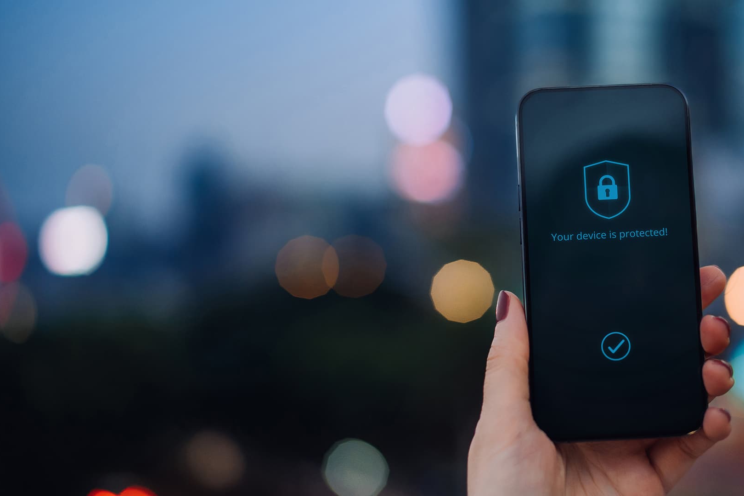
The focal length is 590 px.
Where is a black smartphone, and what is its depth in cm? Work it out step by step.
Position in the image: (609, 262)
Endpoints: (599, 87), (622, 437)
Size in pixels = sqrt((622 - 599)^2 + (437 - 87)^2) = 351 px
Real size ≈ 15.2 cm
Depth = focal length * real size / size in pixels = 590 * 15.2 / 351 = 25.5 cm
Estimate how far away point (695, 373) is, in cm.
25.0
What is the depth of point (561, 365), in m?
0.253
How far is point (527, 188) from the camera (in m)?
0.256
